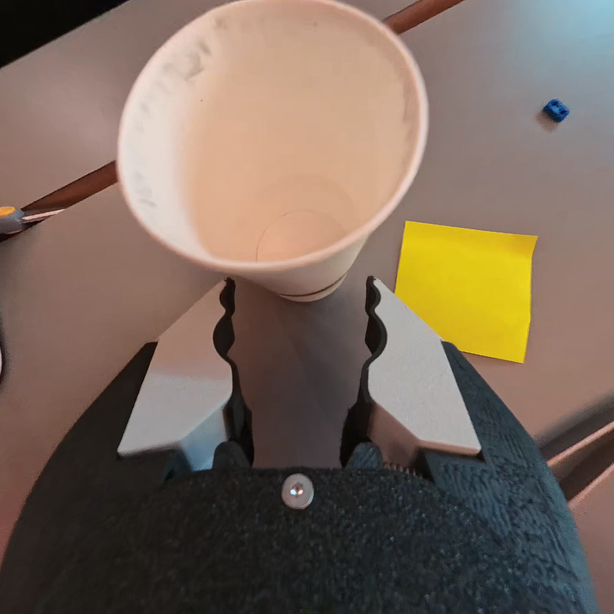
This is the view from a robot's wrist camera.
Q: The square yellow sticky note located at 464,290 or the upright white paper cup located at 270,149: which one is farther away from the camera? Return JSON.
A: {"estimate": "square yellow sticky note"}
Q: Between pixel 549,188 and the upright white paper cup located at 270,149, what's the distance (cm)? Return JSON.
A: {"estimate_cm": 18.1}
Q: What is the distance between the camera and the grey table located at 69,312 (cm)? Return JSON.
A: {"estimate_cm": 19.3}
Q: Guess how far pixel 262,258 is from the lens. Answer in cm. Return JSON.
A: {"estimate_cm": 15.3}
Q: Is pixel 458,259 more distant from the camera than 8 centimetres? Return JSON.
A: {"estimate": true}
Q: Depth to pixel 84,360, please. Answer in cm. Return JSON.
A: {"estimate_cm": 18.6}
